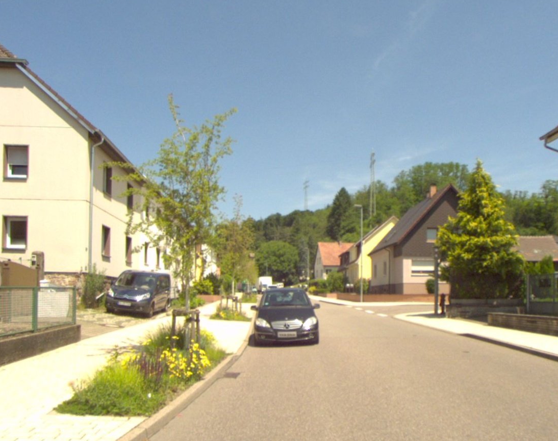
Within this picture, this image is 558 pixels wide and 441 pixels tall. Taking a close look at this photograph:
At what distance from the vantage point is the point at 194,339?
9.03 m

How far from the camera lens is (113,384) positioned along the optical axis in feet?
18.9

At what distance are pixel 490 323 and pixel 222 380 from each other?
11343 mm

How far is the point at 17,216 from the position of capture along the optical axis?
61.3 ft

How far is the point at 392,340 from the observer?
529 inches

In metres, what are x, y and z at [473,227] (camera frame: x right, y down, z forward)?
(8.22, 0.36, 19.46)

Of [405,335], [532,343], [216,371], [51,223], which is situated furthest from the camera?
[51,223]

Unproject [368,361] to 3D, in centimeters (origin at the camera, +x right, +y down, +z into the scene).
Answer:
(201, 315, 994)

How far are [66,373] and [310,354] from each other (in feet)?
18.7

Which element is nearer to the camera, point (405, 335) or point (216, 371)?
point (216, 371)

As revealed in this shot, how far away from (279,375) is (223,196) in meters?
3.76

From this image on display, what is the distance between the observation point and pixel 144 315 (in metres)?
20.2

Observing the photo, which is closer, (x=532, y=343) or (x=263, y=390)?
(x=263, y=390)

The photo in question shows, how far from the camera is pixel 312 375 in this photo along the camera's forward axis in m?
8.43

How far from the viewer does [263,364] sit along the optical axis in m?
10.1

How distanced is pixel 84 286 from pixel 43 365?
405 inches

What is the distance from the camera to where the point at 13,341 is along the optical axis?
8.25 meters

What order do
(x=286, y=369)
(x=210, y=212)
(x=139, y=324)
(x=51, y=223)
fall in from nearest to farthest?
1. (x=286, y=369)
2. (x=210, y=212)
3. (x=139, y=324)
4. (x=51, y=223)

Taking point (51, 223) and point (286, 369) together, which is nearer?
point (286, 369)

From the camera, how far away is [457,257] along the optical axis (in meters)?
19.3

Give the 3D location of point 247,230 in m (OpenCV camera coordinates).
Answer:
(-1.39, 0.54, 21.38)

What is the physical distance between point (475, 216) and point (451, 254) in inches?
87.7

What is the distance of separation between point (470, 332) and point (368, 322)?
17.5ft
